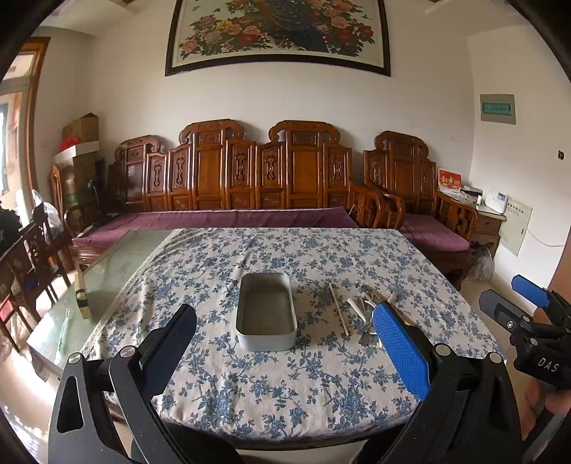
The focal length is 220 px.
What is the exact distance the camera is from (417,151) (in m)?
1.44

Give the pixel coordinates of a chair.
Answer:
(25, 264)

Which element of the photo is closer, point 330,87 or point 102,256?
point 102,256

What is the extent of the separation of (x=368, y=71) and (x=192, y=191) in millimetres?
1653

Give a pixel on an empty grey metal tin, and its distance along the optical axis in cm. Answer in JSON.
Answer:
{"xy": [266, 315], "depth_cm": 49.4}

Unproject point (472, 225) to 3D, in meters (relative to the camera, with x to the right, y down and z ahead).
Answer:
(1.290, -0.123, 1.097)

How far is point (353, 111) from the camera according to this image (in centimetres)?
138.1

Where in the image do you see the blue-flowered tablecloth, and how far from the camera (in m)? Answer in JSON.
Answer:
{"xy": [286, 385], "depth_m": 0.334}

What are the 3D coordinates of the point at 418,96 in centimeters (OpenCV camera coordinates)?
(111.5, -122.5, 127.1)

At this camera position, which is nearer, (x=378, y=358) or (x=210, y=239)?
(x=378, y=358)

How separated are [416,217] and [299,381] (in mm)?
1502

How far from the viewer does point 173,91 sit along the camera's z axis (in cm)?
126.4

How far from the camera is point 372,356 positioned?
0.38 meters

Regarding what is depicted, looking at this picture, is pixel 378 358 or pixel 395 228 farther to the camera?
pixel 395 228

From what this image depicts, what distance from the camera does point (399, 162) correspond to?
147.3cm

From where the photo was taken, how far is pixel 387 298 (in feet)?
1.79

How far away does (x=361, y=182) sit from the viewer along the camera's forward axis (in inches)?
62.64

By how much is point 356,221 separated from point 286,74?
118.5 centimetres

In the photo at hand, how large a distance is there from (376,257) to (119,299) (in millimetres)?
855

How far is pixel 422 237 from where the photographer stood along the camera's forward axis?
109.6 centimetres
